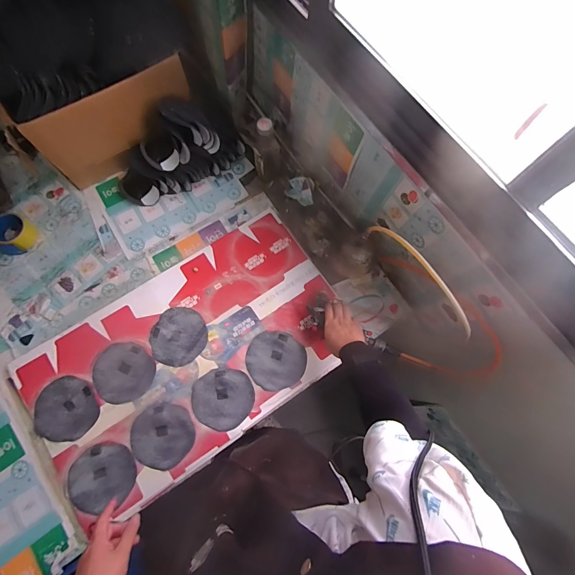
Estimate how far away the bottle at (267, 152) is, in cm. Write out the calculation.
Edge pixels: (267, 117), (267, 180)
True size ≈ 17.2 cm
Size in the image = 180 − 117 = 63 px
Focal length ≈ 330 px
Distance = focal length × true size / size in the image = 330 × 17.2 / 63 = 90.1 cm
